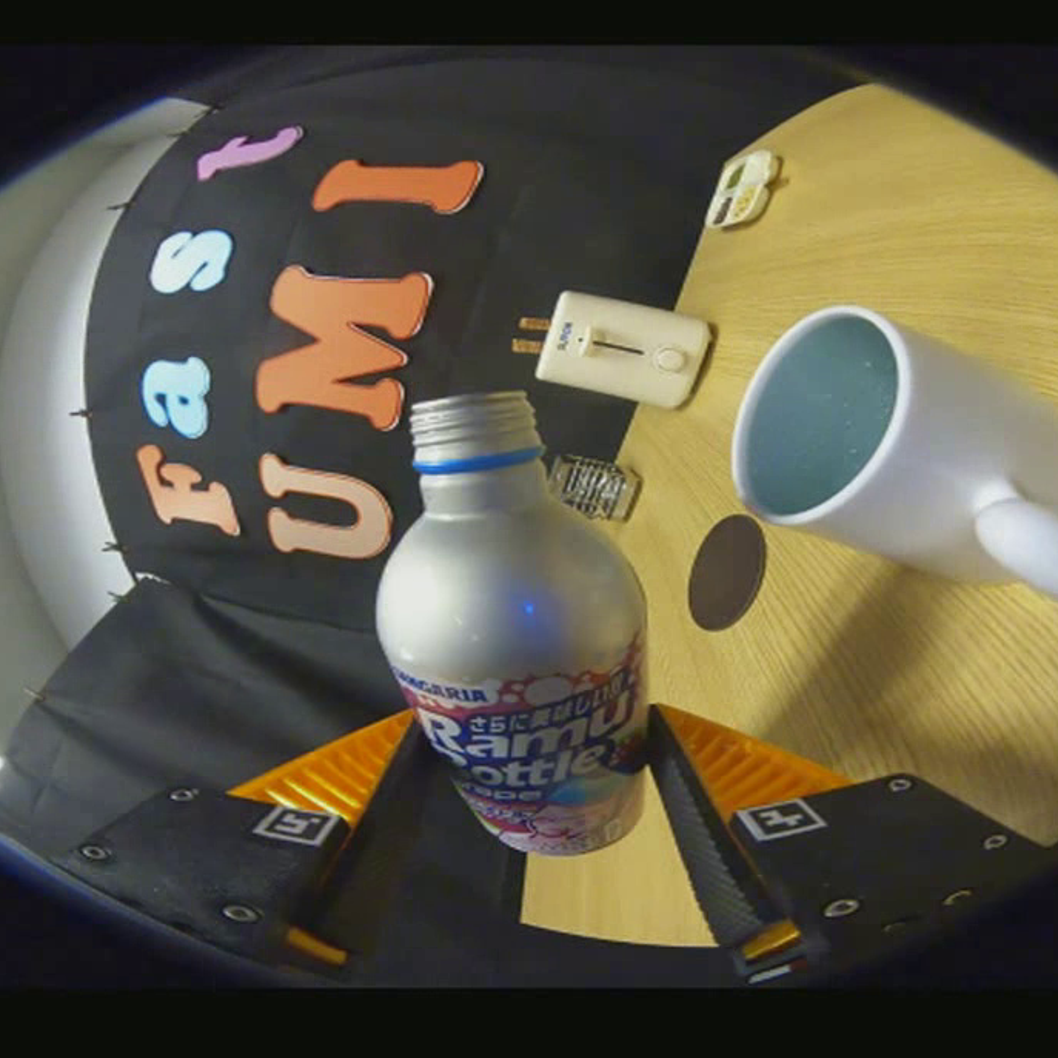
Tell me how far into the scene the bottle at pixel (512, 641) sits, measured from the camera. The bottle at pixel (512, 641) sits about 10.0 cm away.
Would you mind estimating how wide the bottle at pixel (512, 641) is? Just about 6.2 cm.
